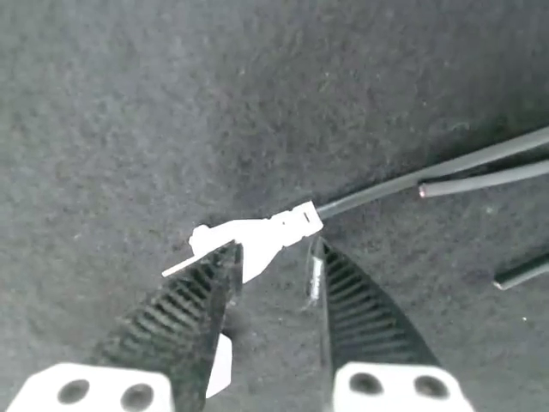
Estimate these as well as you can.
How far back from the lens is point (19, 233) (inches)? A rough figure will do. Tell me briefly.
The distance between the lens and point (19, 233) is 5 in.
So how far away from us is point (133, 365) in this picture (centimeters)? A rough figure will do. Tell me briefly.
Relative to the camera, point (133, 365) sits at a depth of 8 cm.
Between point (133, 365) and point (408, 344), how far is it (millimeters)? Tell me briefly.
Point (408, 344) and point (133, 365) sit about 61 mm from each other.
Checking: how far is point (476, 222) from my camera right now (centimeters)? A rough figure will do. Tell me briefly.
Looking through the camera, point (476, 222) is about 14 cm away.
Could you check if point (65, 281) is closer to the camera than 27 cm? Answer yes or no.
yes
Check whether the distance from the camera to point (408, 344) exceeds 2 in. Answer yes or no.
yes
